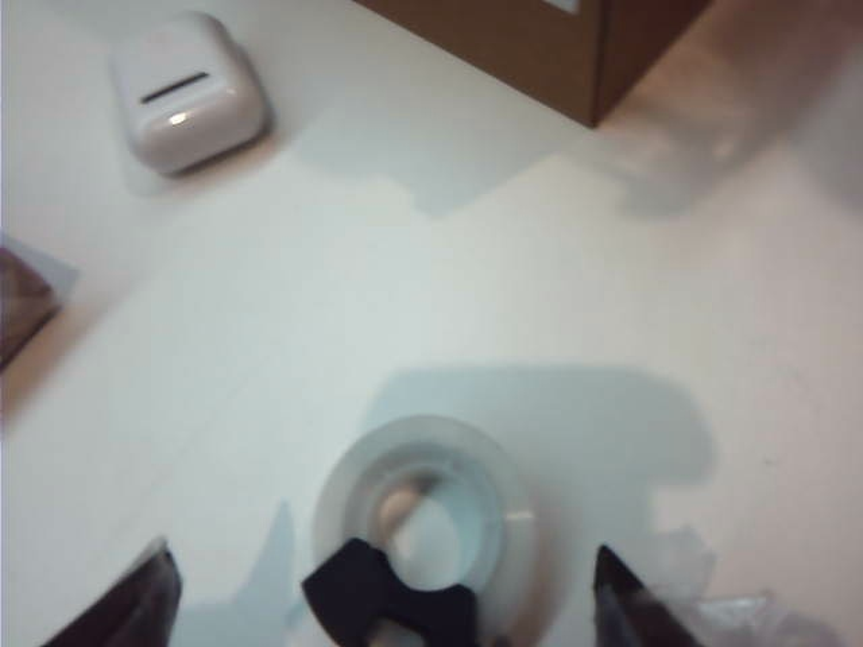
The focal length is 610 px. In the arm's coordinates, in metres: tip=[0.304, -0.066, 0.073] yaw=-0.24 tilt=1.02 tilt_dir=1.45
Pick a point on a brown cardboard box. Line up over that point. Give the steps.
Brown cardboard box: pixel (576, 61)
Spot straight below the gripper: (433, 595)
Gap right in the image ≈ 0.040 m
Gap up in the image ≈ 0.139 m
Image right, in the arm's axes = (cos(yaw), sin(yaw)) = (cos(-0.24), sin(-0.24)) = (0.971, -0.238)
Image up, in the arm's axes = (-sin(yaw), cos(yaw)) = (0.238, 0.971)
Move = gap right × image right + gap up × image up = 0.040 × (0.971, -0.238) + 0.139 × (0.238, 0.971) = (0.072, 0.125) m
Goal = tip + move = (0.304, -0.066) + (0.072, 0.125) = (0.376, 0.059) m
Length of the move = √(0.072² + 0.125²) = 0.144 m
Lined up already (within 0.02 m)? 0.144 ≥ 0.02, so no
